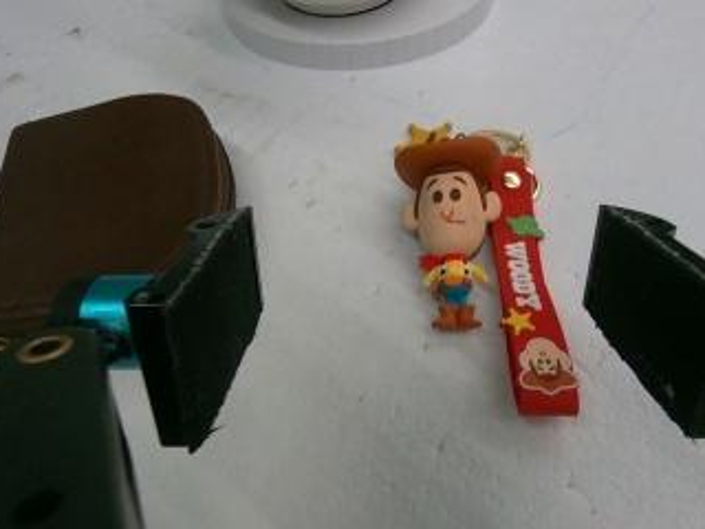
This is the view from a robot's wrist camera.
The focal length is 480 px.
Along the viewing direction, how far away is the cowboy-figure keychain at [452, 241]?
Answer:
6.4 in
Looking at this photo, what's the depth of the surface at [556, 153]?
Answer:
8.0 in
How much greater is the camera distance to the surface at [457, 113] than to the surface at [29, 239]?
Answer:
2.5 in
